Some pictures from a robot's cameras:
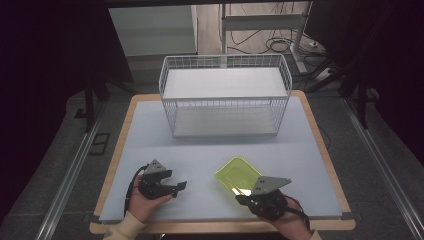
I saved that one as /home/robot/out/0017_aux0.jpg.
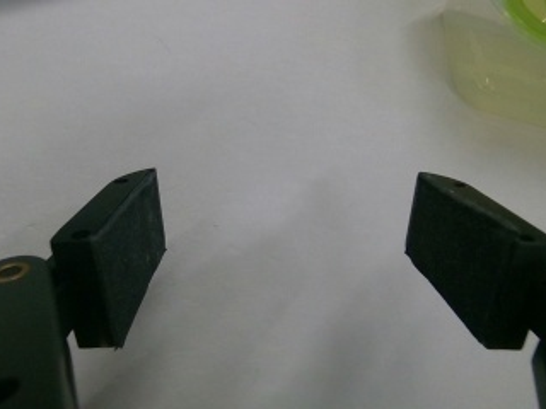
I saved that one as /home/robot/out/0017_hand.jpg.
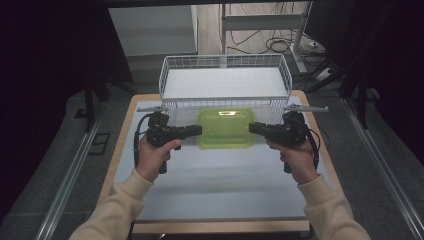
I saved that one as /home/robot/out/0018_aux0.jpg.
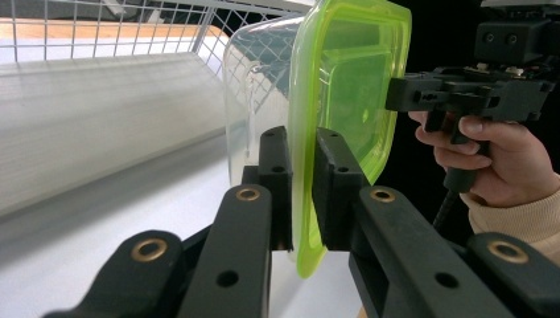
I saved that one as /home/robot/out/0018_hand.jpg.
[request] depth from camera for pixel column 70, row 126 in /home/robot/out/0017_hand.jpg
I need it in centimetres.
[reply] 13.1 cm
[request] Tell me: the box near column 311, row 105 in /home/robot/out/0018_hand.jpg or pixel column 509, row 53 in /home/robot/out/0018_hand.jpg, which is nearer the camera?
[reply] the box near column 311, row 105 in /home/robot/out/0018_hand.jpg
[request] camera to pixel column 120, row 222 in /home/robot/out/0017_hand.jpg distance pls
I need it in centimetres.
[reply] 7.6 cm
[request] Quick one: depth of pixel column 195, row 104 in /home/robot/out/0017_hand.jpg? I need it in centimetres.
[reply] 15.0 cm
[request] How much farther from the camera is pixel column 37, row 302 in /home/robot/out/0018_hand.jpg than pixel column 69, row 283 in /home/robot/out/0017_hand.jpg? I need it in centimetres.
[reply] 13.5 cm
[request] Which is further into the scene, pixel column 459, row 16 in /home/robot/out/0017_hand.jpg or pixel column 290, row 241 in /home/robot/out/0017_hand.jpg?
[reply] pixel column 459, row 16 in /home/robot/out/0017_hand.jpg
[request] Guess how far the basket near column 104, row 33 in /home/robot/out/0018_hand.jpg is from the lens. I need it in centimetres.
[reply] 38.9 cm
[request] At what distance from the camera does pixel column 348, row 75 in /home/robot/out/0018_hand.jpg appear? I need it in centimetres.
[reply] 18.9 cm
